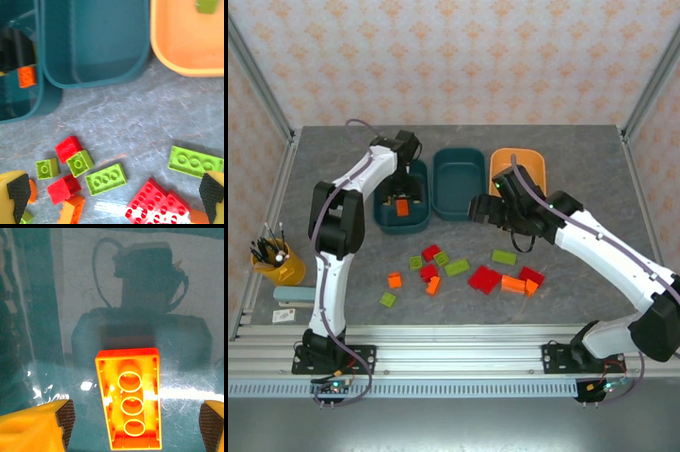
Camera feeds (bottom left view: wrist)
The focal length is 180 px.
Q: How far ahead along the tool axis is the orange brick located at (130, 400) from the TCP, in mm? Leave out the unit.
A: 12
